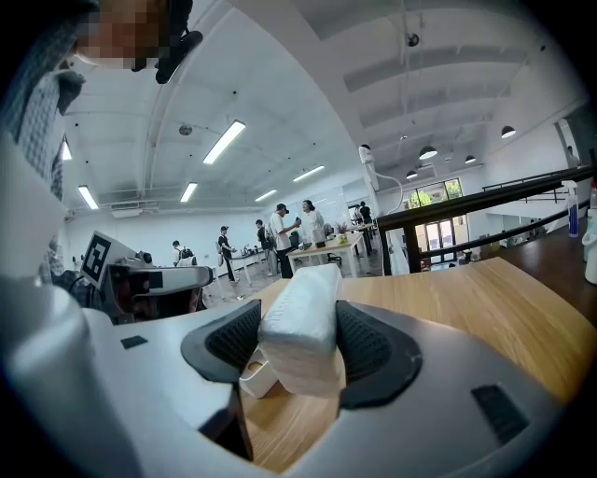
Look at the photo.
Q1. Out of pixel (389, 164) and pixel (191, 191), which is closer in?
A1. pixel (191, 191)

Q2. I need to know: is pixel (345, 261) nearer the camera than pixel (396, 166) is? Answer yes or no.
A2. yes

Q3. I want the one farther from the camera, pixel (405, 122) or pixel (376, 205).
A3. pixel (376, 205)

Q4. Along the viewing direction, how far away is pixel (251, 280) (feet)? A rough figure will do. Leave out the unit.
A4. 13

Q5. How long would a straight line from pixel (376, 205) to pixel (191, 191) be (feet)? A rough figure will do. Leave out the unit.
A5. 19

Q6. Could you work out the distance between pixel (345, 261) and pixel (251, 280) (feet)? A rough figure will do. Leave out the unit.
A6. 9

